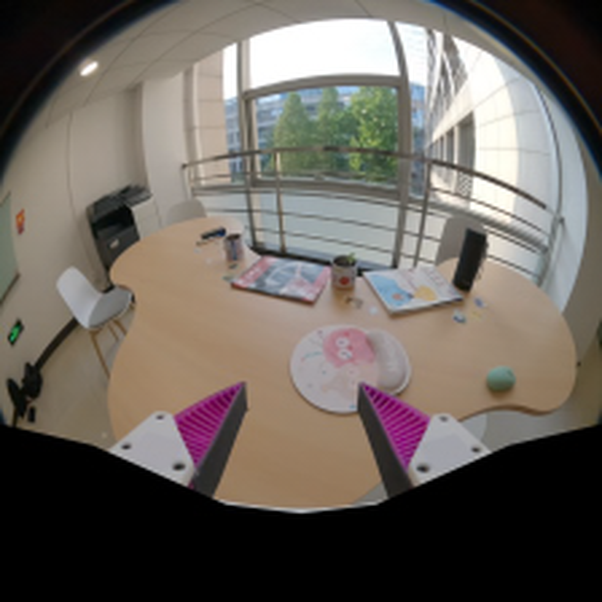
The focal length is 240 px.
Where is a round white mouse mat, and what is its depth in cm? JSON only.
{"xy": [350, 369], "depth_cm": 45.7}
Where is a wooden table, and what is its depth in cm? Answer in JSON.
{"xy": [202, 337], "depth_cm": 55.1}
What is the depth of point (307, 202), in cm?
203.1
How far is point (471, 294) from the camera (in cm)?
64.4
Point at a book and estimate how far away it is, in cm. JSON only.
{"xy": [278, 278], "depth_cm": 74.4}
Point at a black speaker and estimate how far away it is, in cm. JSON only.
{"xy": [471, 259], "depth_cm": 59.7}
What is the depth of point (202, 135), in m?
2.361
